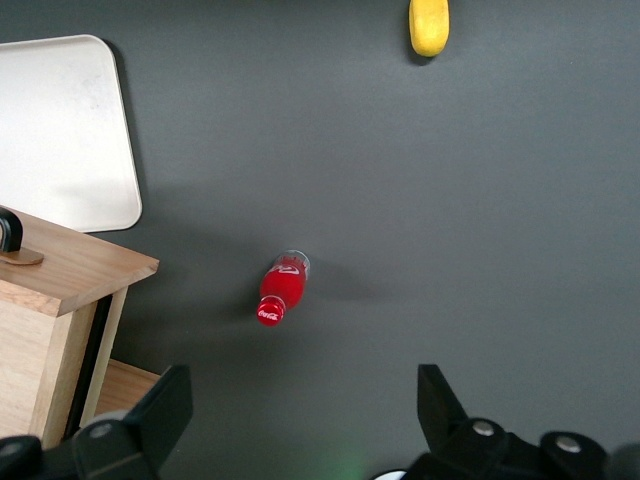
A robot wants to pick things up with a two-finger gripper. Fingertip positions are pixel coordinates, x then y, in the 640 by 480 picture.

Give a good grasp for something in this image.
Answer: [[253, 296], [294, 312]]

